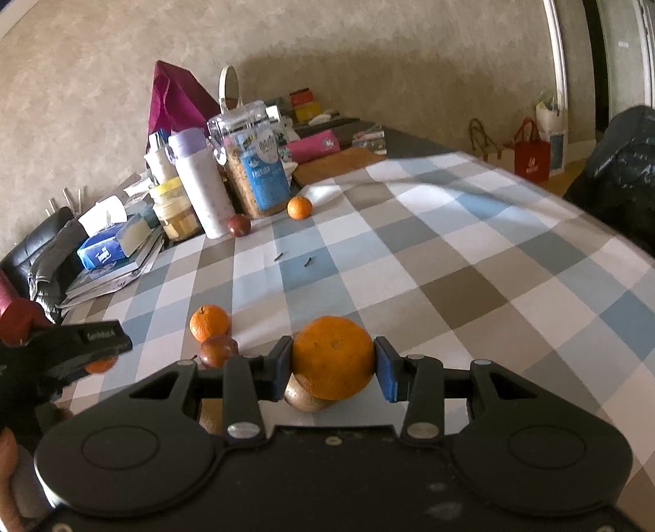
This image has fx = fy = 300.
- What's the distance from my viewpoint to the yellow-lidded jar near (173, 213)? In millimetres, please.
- Roughly 495 millimetres from the viewpoint.
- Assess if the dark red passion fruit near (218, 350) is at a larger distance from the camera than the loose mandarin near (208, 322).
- no
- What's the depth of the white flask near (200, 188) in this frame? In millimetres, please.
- The depth is 442 millimetres.
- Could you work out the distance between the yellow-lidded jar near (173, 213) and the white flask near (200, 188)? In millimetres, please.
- ~99 millimetres
